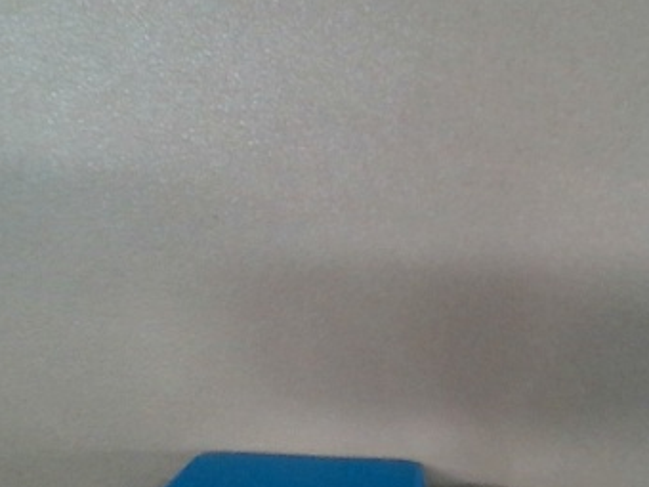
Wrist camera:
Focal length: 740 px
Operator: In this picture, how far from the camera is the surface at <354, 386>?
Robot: 15.4 cm
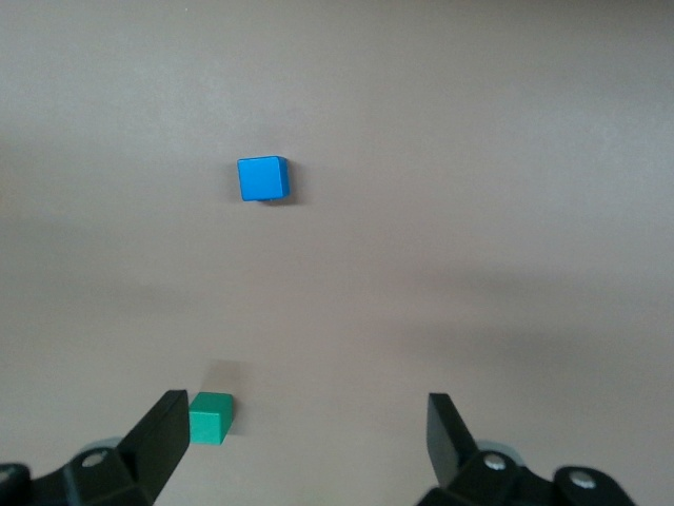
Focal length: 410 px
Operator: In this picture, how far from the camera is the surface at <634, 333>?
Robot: 54.3 cm
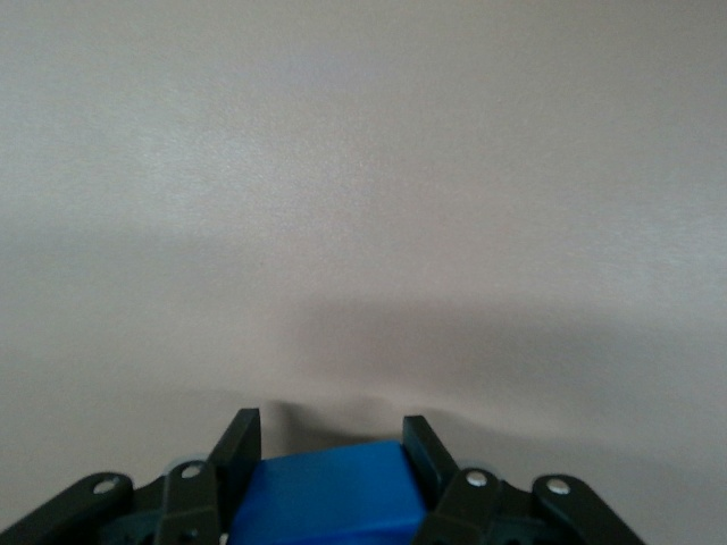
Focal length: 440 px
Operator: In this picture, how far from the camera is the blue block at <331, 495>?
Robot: 12.1 cm
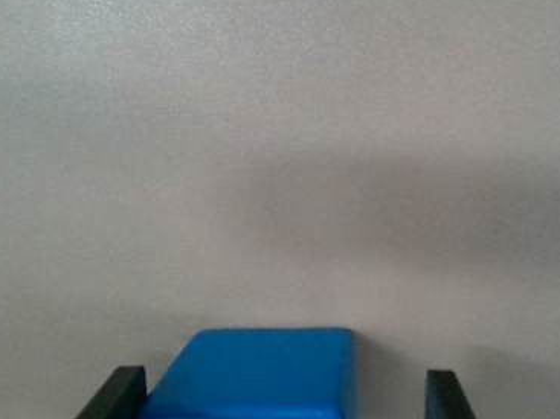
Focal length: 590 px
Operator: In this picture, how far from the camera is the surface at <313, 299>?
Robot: 18.2 cm
